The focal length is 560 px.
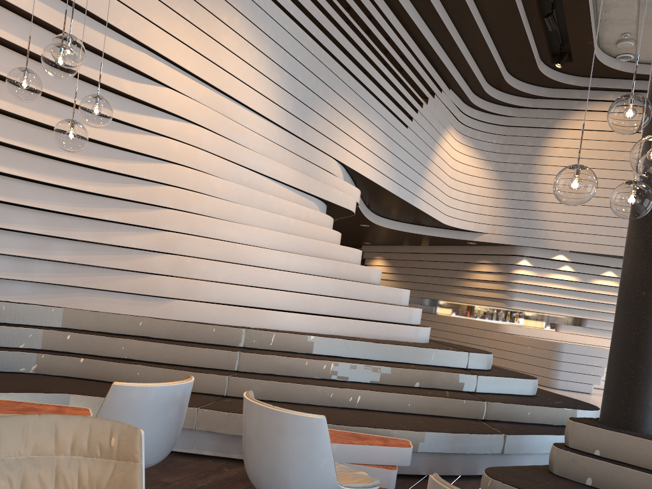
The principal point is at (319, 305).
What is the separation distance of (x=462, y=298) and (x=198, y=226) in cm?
927

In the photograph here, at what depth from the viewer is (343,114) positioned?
6.72 metres

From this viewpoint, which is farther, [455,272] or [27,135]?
[455,272]

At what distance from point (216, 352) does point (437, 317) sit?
9.74 m

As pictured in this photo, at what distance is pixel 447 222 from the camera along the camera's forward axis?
1089 centimetres

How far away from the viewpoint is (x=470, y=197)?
11193 millimetres

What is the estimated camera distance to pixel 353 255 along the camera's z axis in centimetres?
595

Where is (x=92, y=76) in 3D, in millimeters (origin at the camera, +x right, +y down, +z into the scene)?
(-1539, -1554, 3808)

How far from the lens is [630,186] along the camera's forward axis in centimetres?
237

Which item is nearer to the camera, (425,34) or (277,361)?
(277,361)

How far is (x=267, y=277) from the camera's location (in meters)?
5.01

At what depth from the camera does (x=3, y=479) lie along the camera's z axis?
5.92 ft

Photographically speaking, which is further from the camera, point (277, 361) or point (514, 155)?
point (514, 155)

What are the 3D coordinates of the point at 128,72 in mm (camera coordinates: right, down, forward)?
(-1371, -1671, 4026)

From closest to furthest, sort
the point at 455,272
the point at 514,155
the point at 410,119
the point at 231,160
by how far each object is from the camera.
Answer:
the point at 231,160 < the point at 410,119 < the point at 514,155 < the point at 455,272

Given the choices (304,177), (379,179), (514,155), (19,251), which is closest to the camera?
(19,251)

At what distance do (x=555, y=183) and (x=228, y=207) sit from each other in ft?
10.4

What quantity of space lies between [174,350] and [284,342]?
3.03ft

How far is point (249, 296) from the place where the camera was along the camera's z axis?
16.1ft

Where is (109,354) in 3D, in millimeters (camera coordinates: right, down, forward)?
(-1658, 387, 4426)

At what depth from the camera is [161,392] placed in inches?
107

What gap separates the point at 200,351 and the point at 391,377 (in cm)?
167

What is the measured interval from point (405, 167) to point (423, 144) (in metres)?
0.85
